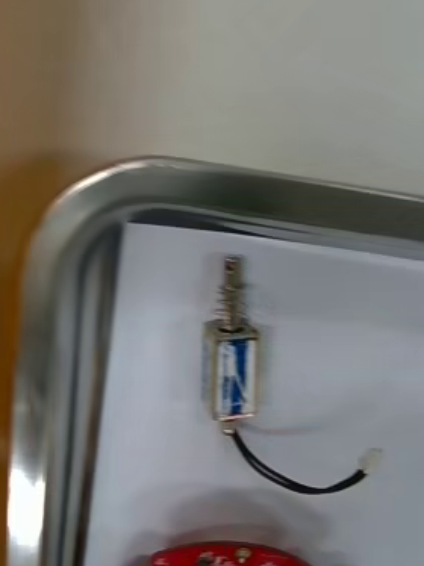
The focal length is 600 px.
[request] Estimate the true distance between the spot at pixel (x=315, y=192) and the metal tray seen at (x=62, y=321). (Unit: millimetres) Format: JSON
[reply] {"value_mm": 78}
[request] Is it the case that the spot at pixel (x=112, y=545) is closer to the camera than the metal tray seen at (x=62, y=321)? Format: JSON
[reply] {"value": false}
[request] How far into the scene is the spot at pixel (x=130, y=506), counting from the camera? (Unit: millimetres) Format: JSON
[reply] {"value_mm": 217}
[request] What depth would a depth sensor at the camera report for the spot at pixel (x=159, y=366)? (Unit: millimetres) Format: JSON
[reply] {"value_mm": 200}
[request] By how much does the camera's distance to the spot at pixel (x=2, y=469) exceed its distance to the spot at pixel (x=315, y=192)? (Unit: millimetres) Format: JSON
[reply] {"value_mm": 49}
